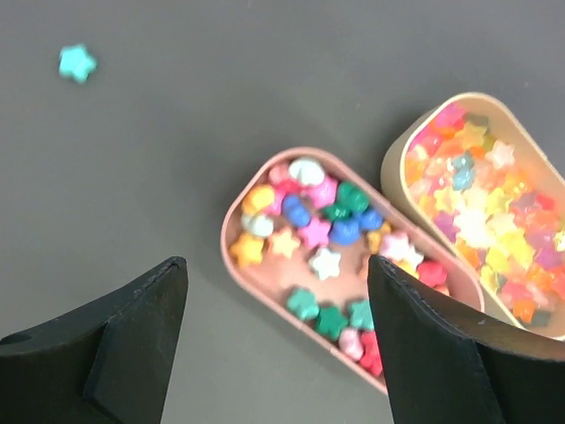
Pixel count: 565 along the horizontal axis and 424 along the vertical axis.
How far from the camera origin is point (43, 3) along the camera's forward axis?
0.269 metres

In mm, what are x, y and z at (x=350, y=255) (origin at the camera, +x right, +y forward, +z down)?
(51, 298, 33)

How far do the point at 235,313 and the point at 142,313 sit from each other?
0.630 feet

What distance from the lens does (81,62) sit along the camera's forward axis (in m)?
0.264

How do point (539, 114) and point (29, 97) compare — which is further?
point (539, 114)

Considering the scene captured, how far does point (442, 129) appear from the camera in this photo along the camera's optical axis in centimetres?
29.8

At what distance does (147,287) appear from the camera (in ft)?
0.356

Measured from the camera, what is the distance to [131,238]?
0.276m

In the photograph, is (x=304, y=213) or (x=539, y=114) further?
(x=539, y=114)

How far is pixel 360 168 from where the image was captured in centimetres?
30.8

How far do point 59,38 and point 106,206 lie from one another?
0.399 ft

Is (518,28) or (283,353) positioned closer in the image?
(283,353)

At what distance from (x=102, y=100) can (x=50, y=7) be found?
73 millimetres

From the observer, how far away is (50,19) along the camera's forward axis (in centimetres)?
27.0

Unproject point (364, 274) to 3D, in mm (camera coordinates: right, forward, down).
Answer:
(61, 294, 46)

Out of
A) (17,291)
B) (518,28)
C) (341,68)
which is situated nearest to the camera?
(17,291)

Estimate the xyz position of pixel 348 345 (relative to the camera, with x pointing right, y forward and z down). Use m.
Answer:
(0.046, 0.277, 0.094)

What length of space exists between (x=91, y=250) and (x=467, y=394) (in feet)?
0.855

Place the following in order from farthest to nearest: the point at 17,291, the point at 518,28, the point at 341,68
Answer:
the point at 518,28 → the point at 341,68 → the point at 17,291

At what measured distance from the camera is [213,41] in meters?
0.290

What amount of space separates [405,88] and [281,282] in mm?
181

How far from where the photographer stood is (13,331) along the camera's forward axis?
26.0cm

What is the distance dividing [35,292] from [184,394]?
0.411 feet
